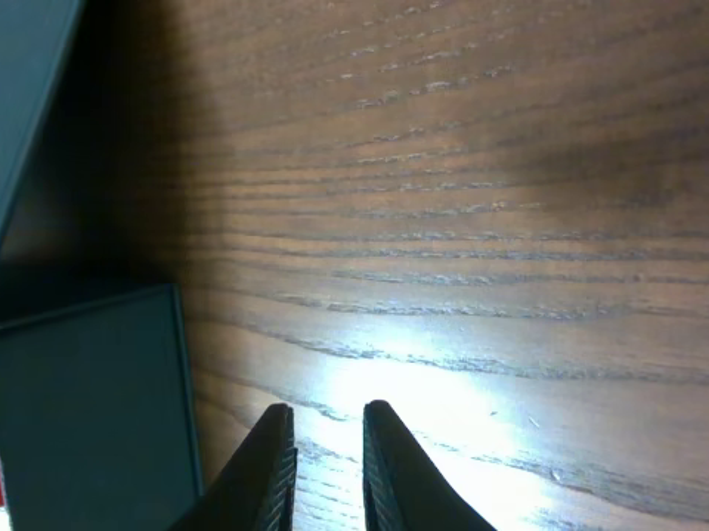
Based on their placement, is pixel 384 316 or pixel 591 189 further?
pixel 384 316

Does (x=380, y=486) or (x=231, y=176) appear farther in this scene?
(x=231, y=176)

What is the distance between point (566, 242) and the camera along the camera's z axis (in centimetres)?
13.2

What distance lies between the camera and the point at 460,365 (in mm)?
152

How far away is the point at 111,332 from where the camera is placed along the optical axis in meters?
0.174

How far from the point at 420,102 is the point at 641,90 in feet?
0.181

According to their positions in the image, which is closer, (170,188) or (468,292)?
(468,292)

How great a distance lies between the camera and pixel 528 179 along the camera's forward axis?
133 millimetres

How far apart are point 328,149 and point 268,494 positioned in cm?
11.5

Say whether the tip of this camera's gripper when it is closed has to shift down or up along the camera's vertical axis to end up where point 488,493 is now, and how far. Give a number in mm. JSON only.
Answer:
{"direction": "down", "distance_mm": 38}

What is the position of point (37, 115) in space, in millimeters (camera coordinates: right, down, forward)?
(-101, -48, 145)

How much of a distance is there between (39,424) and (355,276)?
0.116 m

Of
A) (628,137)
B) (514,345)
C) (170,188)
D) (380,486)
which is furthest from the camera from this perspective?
(170,188)

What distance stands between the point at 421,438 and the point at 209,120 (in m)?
0.139

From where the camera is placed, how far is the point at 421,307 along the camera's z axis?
0.505ft

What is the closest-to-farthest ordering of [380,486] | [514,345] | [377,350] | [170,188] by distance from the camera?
[380,486] < [514,345] < [377,350] < [170,188]

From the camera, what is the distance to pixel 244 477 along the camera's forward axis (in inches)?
2.59

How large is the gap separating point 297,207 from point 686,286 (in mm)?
114

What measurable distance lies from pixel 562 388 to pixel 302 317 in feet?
0.287

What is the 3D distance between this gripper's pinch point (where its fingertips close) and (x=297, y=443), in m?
0.101

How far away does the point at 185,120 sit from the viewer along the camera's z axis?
0.184 meters

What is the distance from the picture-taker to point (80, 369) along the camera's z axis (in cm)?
16.4

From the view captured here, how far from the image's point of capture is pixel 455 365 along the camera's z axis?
15.2cm

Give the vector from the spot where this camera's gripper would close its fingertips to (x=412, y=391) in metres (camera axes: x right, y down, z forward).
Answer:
(0.026, 0.008, 0.066)

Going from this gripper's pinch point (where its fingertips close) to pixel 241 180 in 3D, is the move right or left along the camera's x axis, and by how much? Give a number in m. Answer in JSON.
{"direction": "left", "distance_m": 0.036}

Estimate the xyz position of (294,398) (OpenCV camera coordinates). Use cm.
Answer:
(-2.3, 5.2, 18.5)

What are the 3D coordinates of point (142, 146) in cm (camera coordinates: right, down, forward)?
(-9.0, -5.1, 19.8)
